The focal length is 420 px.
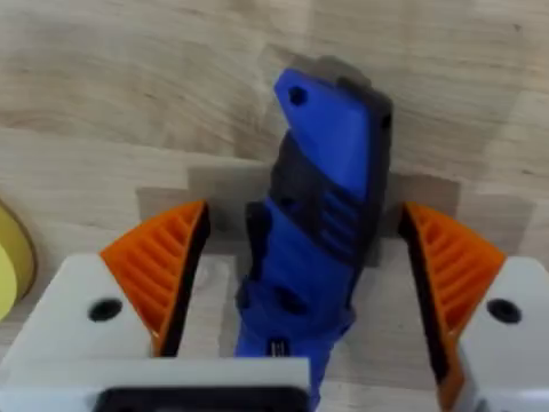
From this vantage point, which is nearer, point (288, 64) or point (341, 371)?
point (288, 64)

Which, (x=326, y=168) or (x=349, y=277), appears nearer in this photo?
(x=326, y=168)

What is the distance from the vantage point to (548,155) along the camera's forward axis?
0.610 feet

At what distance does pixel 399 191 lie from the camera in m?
0.197

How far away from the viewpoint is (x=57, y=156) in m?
0.199

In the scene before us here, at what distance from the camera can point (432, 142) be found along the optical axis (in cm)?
18.6

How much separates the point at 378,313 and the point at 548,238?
0.095 m

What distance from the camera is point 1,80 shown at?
184 millimetres

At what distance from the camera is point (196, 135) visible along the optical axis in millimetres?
191

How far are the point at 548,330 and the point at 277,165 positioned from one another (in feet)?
0.357

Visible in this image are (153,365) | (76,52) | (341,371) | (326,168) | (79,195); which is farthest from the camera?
(341,371)

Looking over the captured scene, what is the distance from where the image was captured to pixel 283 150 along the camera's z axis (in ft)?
0.547

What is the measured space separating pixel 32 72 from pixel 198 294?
0.131m

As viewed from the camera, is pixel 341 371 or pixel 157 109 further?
pixel 341 371

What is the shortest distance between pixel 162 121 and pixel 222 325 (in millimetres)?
119

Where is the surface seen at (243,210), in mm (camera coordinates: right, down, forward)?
(-15, 2, 206)

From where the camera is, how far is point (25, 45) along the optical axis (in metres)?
0.178

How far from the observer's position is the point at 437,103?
0.179 m

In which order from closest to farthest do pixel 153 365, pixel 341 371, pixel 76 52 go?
pixel 153 365, pixel 76 52, pixel 341 371

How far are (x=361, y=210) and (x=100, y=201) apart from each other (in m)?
0.127

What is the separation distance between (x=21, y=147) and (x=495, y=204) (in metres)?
0.225

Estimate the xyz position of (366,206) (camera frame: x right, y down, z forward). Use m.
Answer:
(0.037, 0.000, 0.166)

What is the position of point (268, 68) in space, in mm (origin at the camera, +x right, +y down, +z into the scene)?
(-3, -58, 176)
